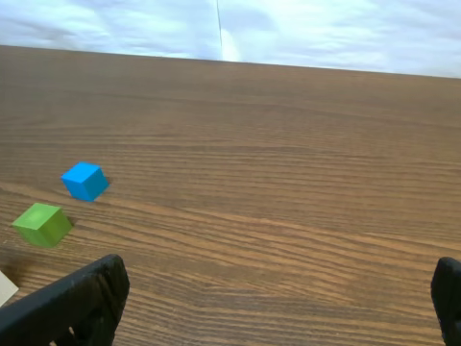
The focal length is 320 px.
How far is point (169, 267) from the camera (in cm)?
25.8
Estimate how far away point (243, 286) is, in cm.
24.6
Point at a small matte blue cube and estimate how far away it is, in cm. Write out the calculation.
Pixel: (84, 181)
Opposite edges: (75, 165), (96, 197)
Size in pixels = √((96 − 75)² + (197 − 165)²) = 38 px
Physical size ≈ 3.8 cm
Depth = focal length × physical size / size in pixels = 320 × 3.8 / 38 = 32.0 cm
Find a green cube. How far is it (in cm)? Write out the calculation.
Pixel: (42, 225)
Opposite edges: (27, 240), (60, 208)
Size in pixels = √((60 − 27)² + (240 − 208)²) = 46 px
Physical size ≈ 3.9 cm
Depth = focal length × physical size / size in pixels = 320 × 3.9 / 46 = 27.1 cm
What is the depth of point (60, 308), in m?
0.07
